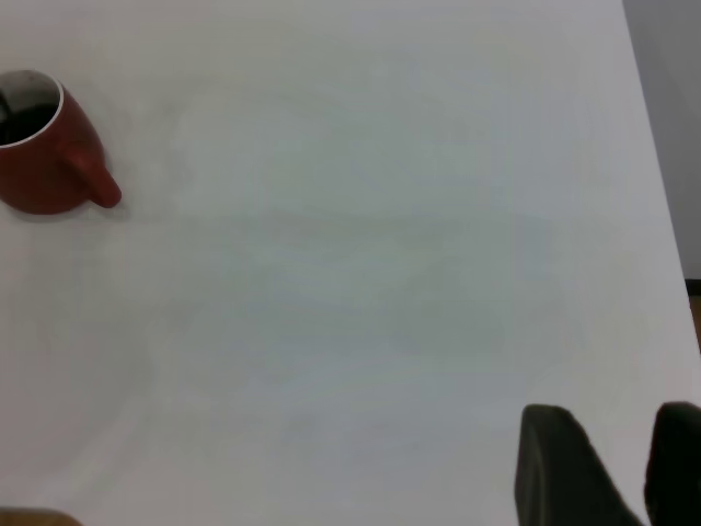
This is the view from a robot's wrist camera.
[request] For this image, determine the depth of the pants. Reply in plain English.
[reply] I'd need a view that shows the pants, and this one doesn't.
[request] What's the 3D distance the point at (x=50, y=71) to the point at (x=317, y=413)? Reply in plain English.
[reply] Best guess: 16.7 inches.
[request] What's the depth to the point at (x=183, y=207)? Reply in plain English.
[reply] It's 22.5 inches away.
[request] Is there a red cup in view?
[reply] yep
